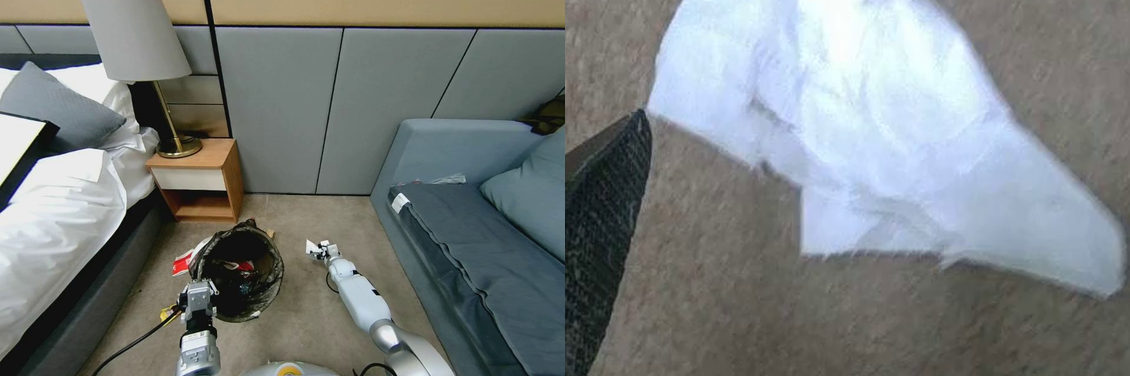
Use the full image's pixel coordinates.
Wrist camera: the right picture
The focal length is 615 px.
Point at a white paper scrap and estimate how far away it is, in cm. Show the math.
Position in the image: (852, 88)
Edges: (743, 163), (945, 13)
Size in pixels = sqrt((945 - 743)**2 + (163 - 13)**2) = 252 px
Actual size ~ 6.9 cm
Depth = focal length * actual size / size in pixels = 615 * 6.9 / 252 = 16.8 cm
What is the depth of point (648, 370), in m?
0.162
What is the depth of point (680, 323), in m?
0.166
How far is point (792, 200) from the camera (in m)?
0.177
